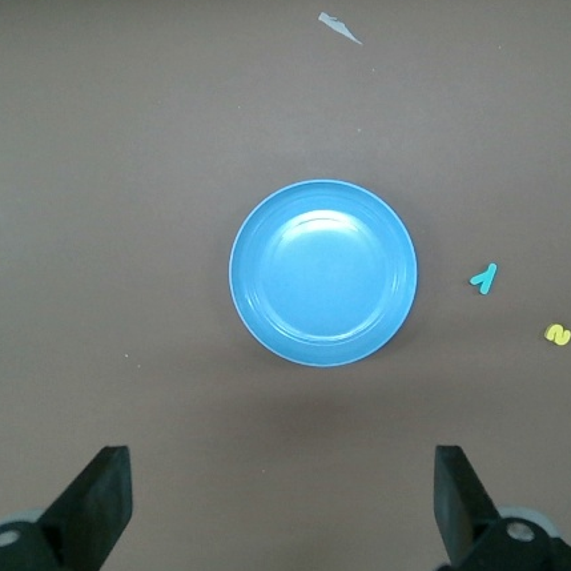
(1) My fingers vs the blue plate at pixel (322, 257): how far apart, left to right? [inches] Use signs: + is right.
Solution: 0.6
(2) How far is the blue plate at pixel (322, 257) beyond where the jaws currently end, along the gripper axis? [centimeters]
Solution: 39.8
